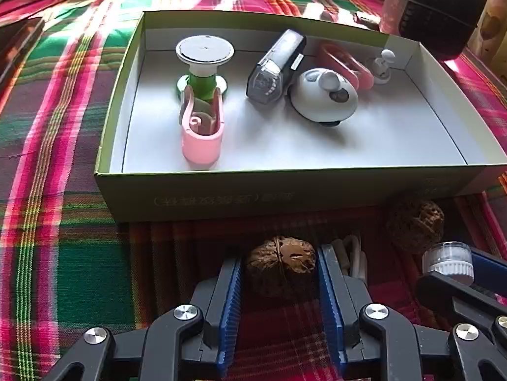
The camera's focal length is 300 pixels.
To reach the white shallow box at [414, 136], the walnut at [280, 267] would have to move horizontally in the image, toward the right.
Sliding the white shallow box at [414, 136] over to the walnut would move it in the image in this vertical direction: down.
toward the walnut, the camera-relative depth direction for the white shallow box at [414, 136]: closer
